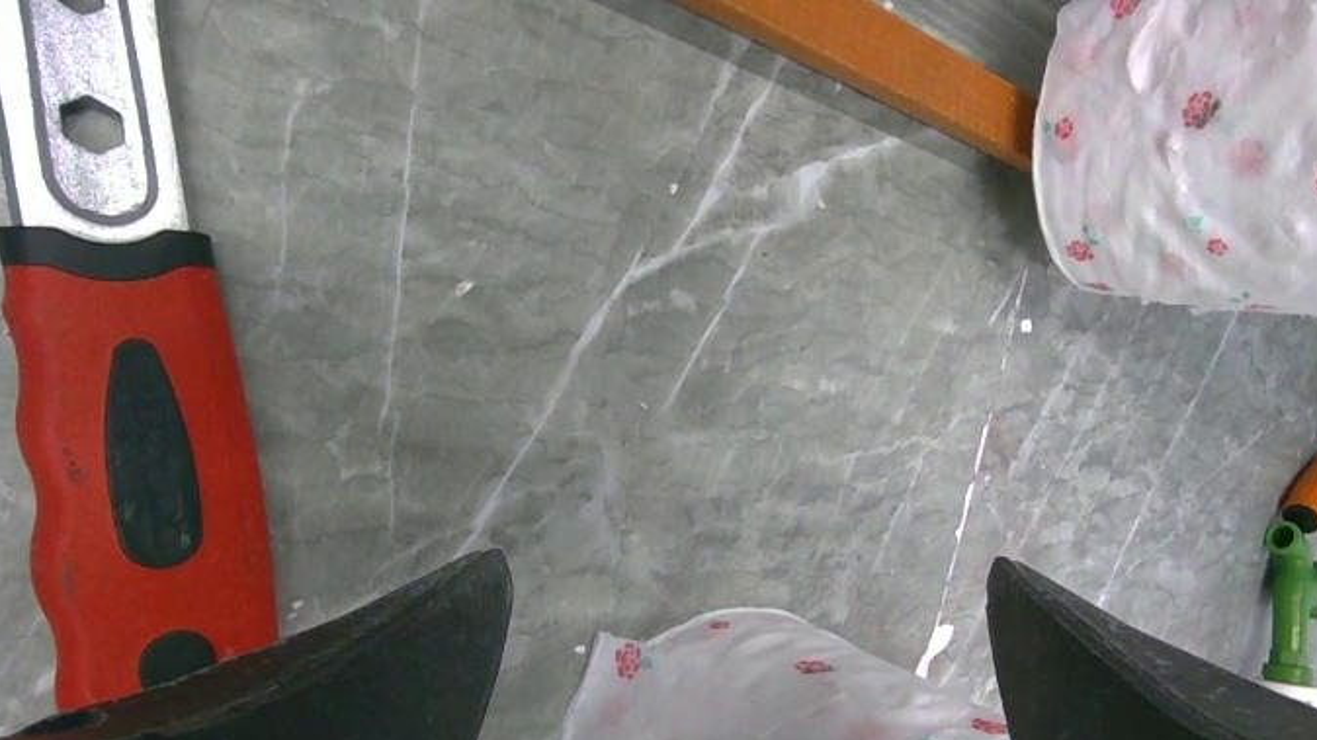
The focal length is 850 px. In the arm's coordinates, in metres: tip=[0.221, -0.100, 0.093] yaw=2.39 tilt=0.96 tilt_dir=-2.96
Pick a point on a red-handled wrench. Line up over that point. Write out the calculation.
Red-handled wrench: pixel (133, 424)
Spot straight below the gripper: (536, 497)
Error right in the picture ≈ -0.081 m
Error up in the picture ≈ 0.025 m
Picture right, in the arm's axes = (cos(yaw), sin(yaw)) = (cos(2.39), sin(2.39)) = (-0.731, 0.683)
Picture up, in the arm's axes = (-sin(yaw), cos(yaw)) = (-0.683, -0.731)
Move = error right × picture right + error up × picture up = -0.081 × (-0.731, 0.683) + 0.025 × (-0.683, -0.731) = (0.042, -0.074) m
New position = tip + move = (0.221, -0.100) + (0.042, -0.074) = (0.263, -0.174) m
Length of the move = √(0.042² + (-0.074)²) = 0.085 m
Lined up before the move (within 0.02 m)? 0.085 ≥ 0.02, so no
